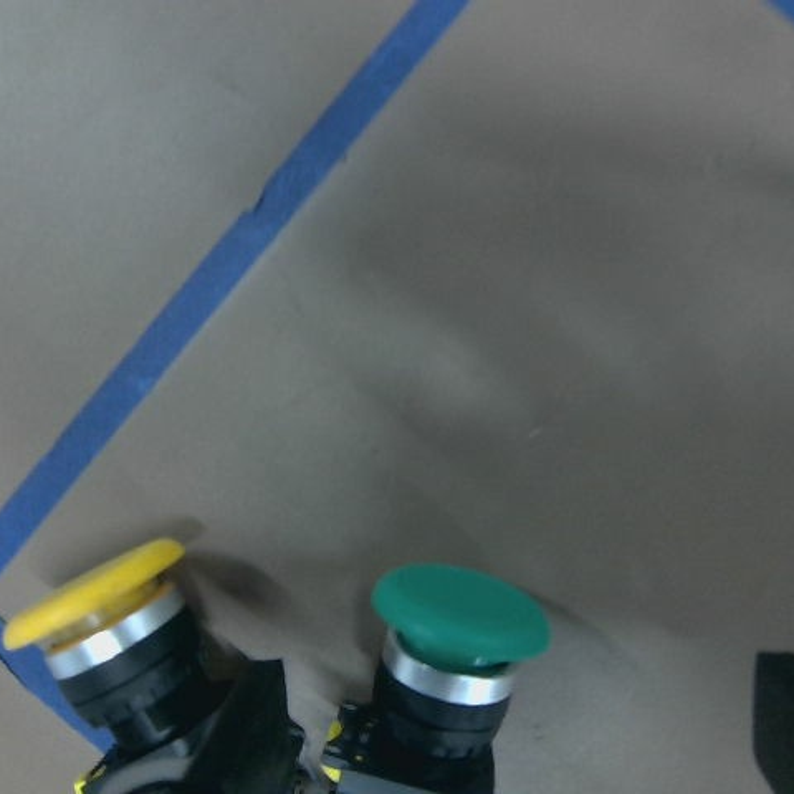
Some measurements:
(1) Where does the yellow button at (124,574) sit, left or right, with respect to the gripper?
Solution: left
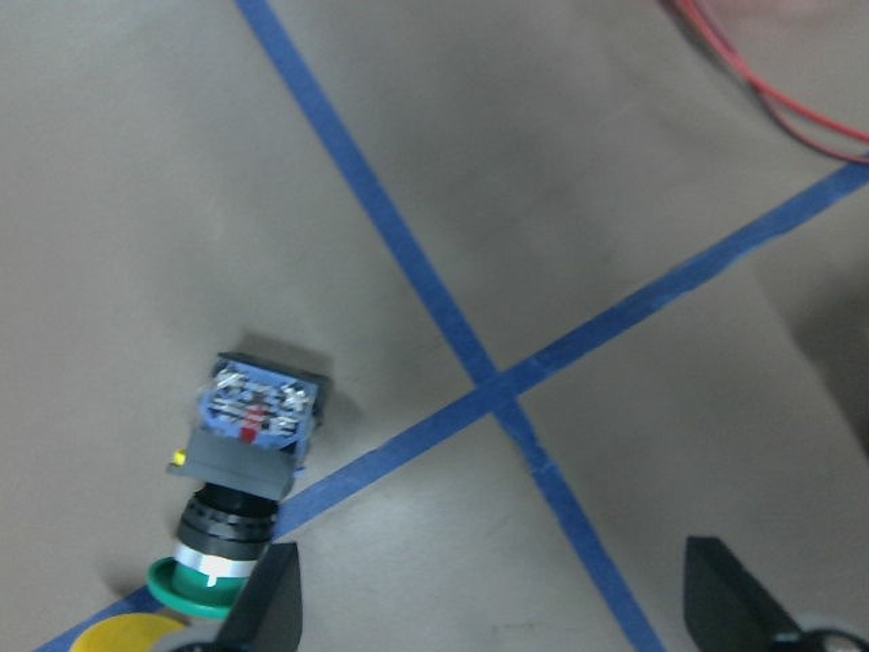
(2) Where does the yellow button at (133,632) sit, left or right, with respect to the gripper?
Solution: left
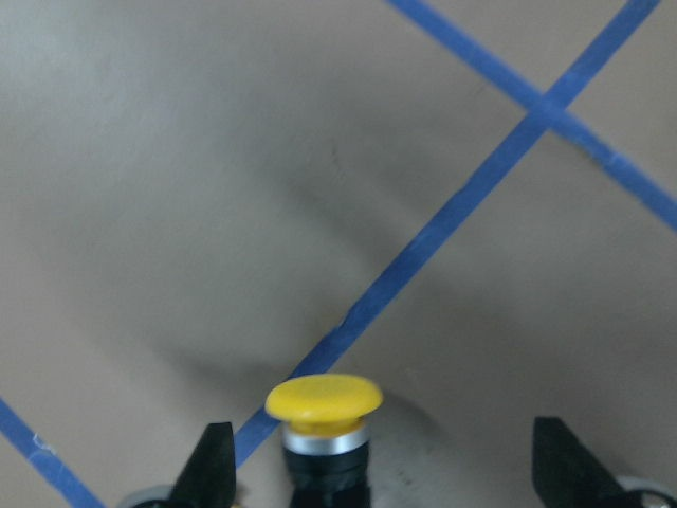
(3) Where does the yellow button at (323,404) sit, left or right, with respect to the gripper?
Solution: left
